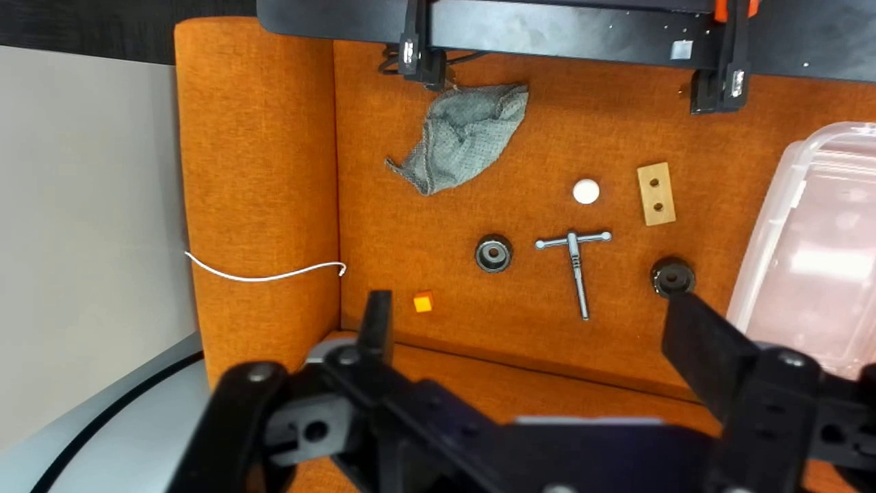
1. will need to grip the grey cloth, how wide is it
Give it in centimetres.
Somewhere near 13 centimeters.
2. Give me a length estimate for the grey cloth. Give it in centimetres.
Best guess, 20 centimeters.
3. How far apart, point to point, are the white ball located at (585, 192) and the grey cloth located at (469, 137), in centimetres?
Looks like 19 centimeters.
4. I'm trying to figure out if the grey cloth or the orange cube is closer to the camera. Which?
That's the grey cloth.
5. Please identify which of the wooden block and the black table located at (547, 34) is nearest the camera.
The nearer one is the black table.
